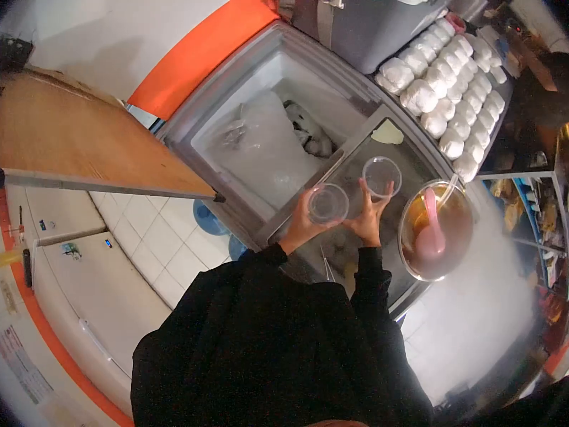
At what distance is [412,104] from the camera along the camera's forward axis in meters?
0.450

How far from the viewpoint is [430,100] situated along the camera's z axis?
1.330 feet

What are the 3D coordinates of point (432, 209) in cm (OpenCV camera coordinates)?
(36.4, -0.9, 44.8)

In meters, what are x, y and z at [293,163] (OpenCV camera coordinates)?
(0.032, -0.179, 0.780)

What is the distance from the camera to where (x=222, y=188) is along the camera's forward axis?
22.76 inches

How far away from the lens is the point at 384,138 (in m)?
0.504

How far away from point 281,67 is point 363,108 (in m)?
0.364

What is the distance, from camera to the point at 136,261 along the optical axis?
1483 millimetres

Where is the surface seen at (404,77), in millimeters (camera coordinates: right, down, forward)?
(300, -332, 404)

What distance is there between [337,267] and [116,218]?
1771mm

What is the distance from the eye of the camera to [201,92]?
53.3 centimetres

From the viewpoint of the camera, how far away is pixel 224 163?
2.218 feet

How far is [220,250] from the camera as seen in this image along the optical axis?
1541 millimetres

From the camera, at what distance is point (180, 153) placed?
58.4 centimetres

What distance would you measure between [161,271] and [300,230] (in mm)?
1462
